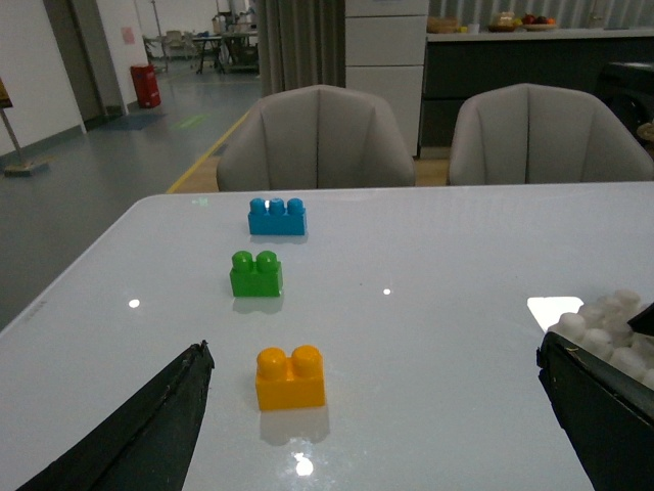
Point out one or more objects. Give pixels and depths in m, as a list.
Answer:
- yellow block [290,378]: 0.373 m

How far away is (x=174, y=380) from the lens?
0.084m

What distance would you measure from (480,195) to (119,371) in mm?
736

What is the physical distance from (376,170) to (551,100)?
1.444 feet

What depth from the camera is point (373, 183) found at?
3.202 ft

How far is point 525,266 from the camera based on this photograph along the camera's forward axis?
1.980ft

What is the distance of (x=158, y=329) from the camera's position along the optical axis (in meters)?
0.504

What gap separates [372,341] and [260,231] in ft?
1.061

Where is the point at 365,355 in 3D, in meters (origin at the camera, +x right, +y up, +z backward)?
(0.043, -0.115, -0.451)

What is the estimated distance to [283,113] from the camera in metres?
0.962

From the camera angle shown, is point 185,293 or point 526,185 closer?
point 185,293

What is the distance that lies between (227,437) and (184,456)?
310 mm

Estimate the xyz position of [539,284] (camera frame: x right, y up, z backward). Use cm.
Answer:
(29.2, -4.6, -55.8)

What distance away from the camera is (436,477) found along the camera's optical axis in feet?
1.083

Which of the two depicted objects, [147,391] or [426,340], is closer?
[147,391]

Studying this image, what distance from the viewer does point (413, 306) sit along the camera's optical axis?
0.527 meters

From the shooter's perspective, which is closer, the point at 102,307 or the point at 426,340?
the point at 426,340

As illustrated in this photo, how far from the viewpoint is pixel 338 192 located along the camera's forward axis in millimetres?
899
